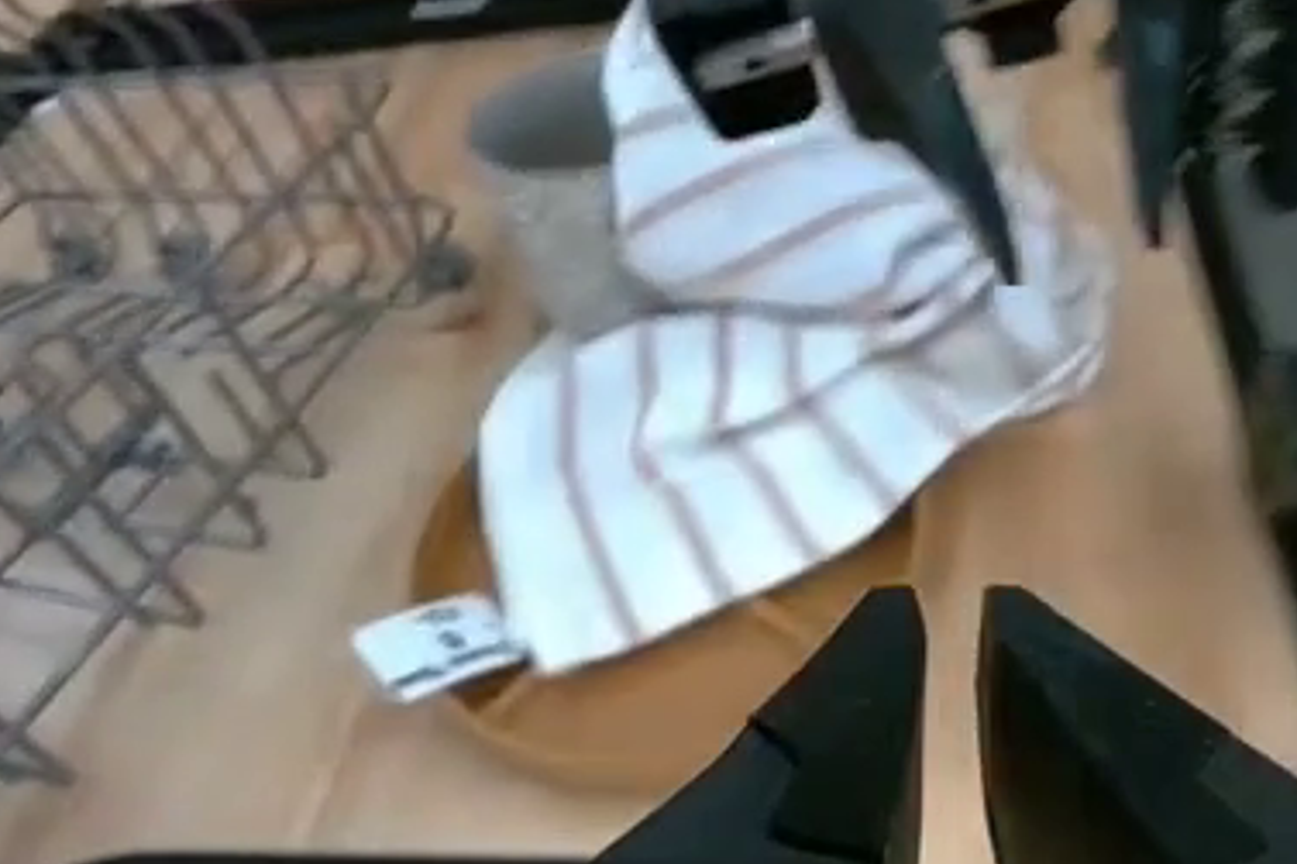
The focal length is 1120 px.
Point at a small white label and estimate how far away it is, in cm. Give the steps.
Pixel: (431, 645)
Endpoints: (369, 669), (502, 625)
Apparent size = sqrt((502 - 369)^2 + (669 - 625)^2) = 140 px
Physical size: about 4.4 cm
Distance = focal length * physical size / apparent size = 1120 * 4.4 / 140 = 35.2 cm
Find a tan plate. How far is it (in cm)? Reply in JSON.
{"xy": [614, 728], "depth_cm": 36.0}
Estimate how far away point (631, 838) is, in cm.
6.0
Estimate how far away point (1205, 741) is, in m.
0.072
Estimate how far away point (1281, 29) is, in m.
0.701
